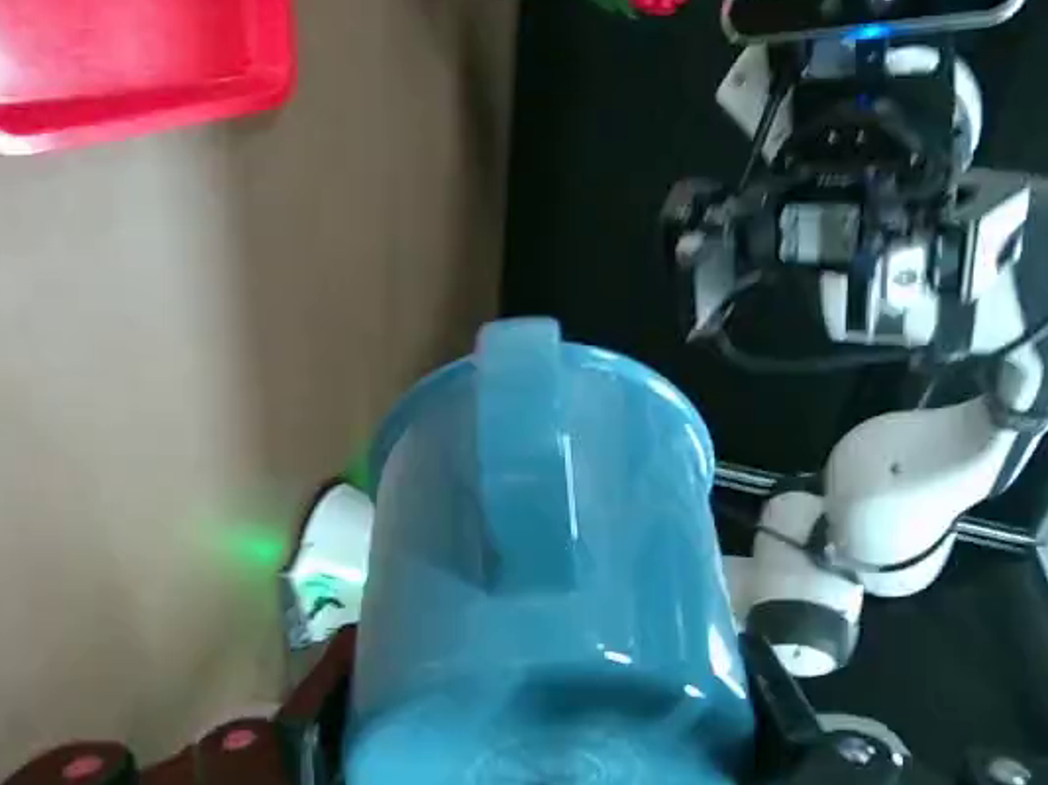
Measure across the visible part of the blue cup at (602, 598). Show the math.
Real size: about 6.2 cm
Edge pixels: (370, 569), (730, 614)
Apparent size = sqrt((730 - 370)^2 + (614 - 569)^2) = 363 px
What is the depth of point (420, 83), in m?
1.022
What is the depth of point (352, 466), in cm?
106.3
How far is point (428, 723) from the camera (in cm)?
11.1
